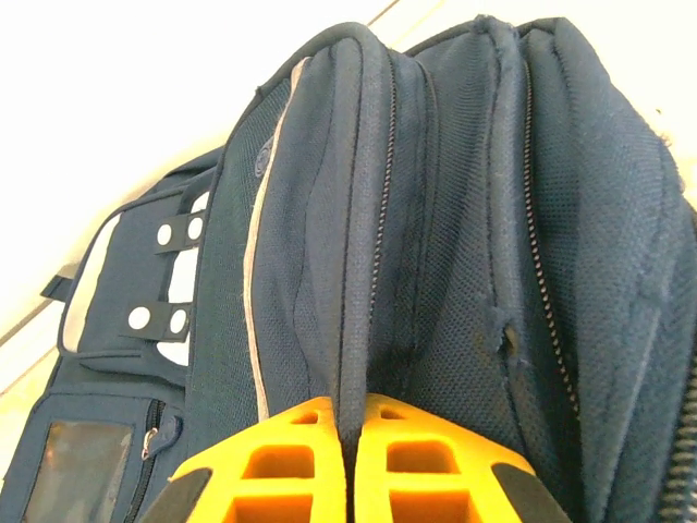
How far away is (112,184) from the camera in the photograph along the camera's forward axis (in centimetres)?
42.4

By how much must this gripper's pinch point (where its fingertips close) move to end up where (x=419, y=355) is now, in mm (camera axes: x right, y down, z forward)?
(16, -13, 1)

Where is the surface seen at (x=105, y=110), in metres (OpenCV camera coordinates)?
(-0.211, -0.131, 0.371)

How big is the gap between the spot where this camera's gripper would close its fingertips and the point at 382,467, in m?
0.031

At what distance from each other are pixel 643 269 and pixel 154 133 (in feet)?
1.459

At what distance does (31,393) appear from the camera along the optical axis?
1.198 ft

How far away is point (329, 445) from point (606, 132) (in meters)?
0.074

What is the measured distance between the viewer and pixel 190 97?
16.66 inches

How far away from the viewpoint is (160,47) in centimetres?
37.0

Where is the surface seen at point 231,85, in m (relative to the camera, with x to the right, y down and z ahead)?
(-0.120, -0.184, 0.450)

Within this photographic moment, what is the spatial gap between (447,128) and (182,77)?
377 mm

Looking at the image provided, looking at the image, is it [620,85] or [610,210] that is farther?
[620,85]

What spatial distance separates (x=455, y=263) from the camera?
92 mm

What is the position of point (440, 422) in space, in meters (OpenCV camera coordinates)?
(0.017, 0.029, 0.076)

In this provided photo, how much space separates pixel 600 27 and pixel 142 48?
44.4 cm

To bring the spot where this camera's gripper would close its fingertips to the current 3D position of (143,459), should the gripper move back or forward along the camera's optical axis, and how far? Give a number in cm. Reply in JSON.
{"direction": "forward", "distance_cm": 19.3}

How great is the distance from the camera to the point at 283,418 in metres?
0.079

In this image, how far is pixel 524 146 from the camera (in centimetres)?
9.0

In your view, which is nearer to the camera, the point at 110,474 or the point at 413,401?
the point at 413,401

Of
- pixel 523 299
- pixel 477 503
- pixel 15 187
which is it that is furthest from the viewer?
pixel 15 187

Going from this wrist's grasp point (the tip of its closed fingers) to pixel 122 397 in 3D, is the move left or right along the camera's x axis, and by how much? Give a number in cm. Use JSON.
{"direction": "left", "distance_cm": 16.7}

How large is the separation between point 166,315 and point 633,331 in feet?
1.007

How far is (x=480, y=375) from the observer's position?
0.082 metres

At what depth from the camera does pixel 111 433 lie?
0.308 metres

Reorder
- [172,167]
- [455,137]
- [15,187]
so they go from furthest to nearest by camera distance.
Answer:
[172,167], [15,187], [455,137]

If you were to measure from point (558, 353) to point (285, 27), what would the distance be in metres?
0.467

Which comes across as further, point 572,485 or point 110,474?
point 110,474
